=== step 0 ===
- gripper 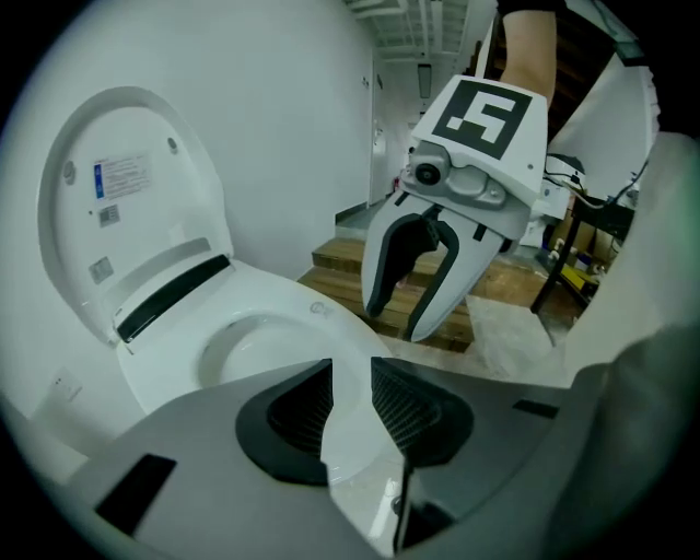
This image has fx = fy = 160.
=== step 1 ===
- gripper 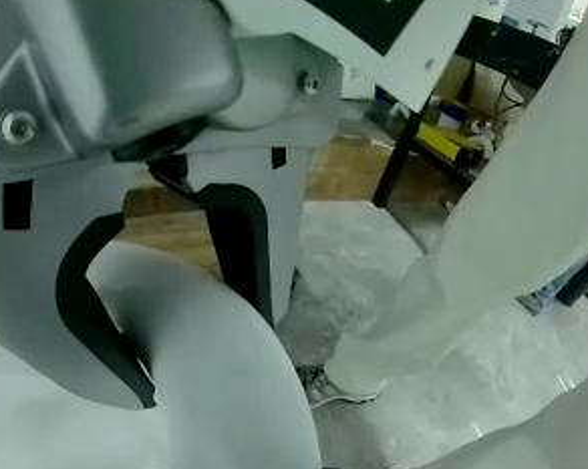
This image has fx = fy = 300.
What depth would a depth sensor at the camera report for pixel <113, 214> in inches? 2.7
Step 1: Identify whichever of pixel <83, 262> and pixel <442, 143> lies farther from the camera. pixel <442, 143>
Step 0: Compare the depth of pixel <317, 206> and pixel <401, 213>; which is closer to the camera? pixel <401, 213>
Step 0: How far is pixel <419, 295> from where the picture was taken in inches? 35.3
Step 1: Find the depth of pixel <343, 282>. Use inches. 41.7
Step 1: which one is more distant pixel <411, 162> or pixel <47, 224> pixel <411, 162>
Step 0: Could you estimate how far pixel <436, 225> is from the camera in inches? 4.5
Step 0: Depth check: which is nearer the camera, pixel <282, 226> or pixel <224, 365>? pixel <224, 365>
